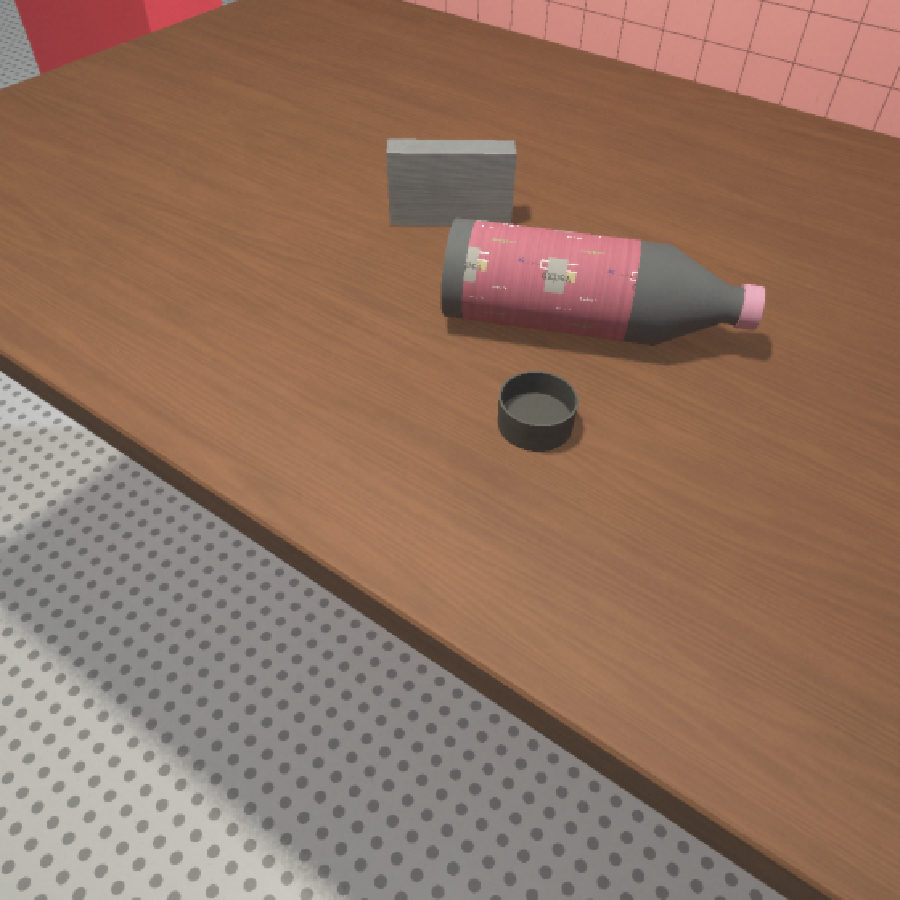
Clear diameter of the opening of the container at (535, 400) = 47 mm
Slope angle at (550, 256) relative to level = 27°
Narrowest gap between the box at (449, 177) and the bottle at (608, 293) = 77 mm
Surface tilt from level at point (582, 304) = 77°
